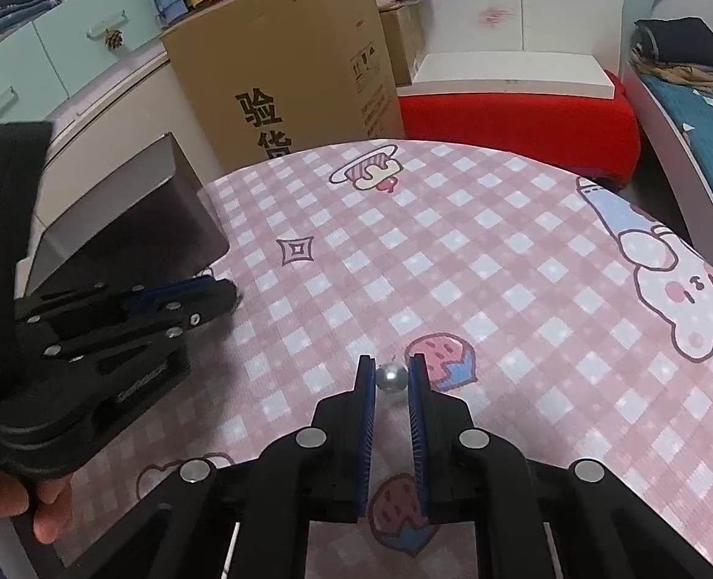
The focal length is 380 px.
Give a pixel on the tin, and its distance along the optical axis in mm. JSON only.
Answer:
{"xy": [135, 211], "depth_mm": 191}

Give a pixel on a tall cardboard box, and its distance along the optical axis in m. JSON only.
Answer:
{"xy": [294, 65], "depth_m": 0.677}

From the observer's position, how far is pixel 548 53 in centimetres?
101.6

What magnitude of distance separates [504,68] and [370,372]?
3.998 ft

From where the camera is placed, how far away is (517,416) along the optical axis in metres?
0.133

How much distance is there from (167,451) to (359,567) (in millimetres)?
111

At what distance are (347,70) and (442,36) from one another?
715 mm

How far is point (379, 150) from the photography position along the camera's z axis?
26.5 cm

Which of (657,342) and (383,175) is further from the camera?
(383,175)

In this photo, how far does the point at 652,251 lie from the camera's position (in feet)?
0.500

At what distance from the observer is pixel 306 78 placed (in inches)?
27.63

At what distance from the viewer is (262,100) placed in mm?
772

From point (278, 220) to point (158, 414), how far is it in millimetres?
145

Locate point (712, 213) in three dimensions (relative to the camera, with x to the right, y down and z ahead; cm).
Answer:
(70.2, -14.3, 48.4)

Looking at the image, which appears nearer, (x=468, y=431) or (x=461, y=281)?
(x=468, y=431)

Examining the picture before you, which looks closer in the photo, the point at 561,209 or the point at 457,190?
the point at 561,209

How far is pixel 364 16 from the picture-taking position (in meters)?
0.721

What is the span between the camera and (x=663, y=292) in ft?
0.453

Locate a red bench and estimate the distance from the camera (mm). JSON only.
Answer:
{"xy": [513, 120], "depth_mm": 974}

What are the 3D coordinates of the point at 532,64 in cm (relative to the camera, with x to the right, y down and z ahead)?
(56.0, -73.2, 96.8)
